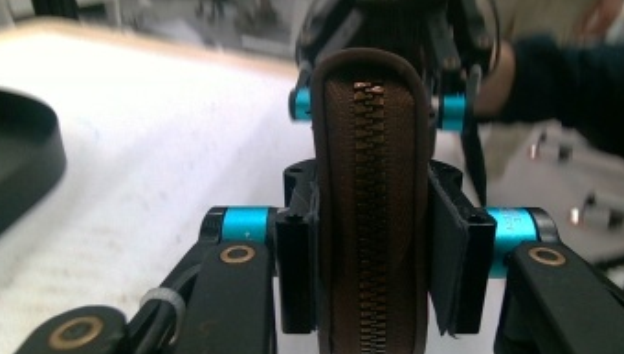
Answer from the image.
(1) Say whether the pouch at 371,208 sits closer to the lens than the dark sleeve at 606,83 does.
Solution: Yes
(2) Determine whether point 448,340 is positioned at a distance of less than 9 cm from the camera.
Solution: No
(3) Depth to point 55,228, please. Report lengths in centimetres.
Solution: 23.3
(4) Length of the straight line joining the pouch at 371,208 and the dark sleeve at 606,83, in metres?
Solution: 0.327
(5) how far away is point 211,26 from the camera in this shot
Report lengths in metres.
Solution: 2.884
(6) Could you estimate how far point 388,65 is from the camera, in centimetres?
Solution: 8.9
